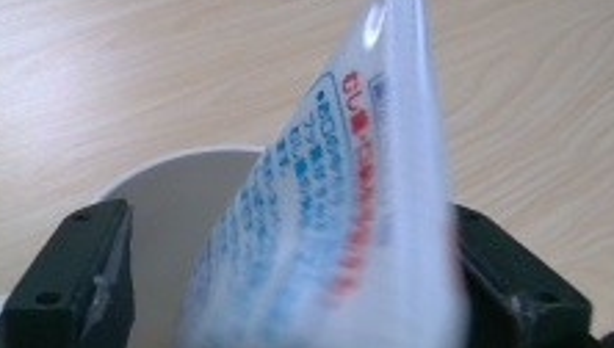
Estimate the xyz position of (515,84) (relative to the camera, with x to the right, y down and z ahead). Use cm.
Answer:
(11.8, -5.1, 37.4)

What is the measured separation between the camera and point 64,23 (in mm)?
320

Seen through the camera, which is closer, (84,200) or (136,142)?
(84,200)

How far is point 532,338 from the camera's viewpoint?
75mm

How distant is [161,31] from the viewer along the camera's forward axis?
1.098 feet

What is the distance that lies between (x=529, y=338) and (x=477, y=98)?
0.293 metres

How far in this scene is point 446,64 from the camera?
37.3cm

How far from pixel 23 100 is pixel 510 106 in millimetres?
258

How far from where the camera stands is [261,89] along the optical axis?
317 millimetres

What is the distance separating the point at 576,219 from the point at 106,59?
24.1cm

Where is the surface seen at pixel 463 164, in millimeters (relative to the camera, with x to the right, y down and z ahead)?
(74, -4, 307)

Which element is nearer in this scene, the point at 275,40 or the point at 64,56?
the point at 64,56

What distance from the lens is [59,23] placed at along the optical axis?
0.319 meters

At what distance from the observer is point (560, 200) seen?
0.303 m

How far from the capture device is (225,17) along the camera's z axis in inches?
14.17

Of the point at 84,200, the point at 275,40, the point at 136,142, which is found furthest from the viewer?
the point at 275,40

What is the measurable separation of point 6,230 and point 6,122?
0.064m

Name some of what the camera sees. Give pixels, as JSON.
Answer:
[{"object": "cup", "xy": [178, 208]}, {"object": "sachet", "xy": [333, 249]}]
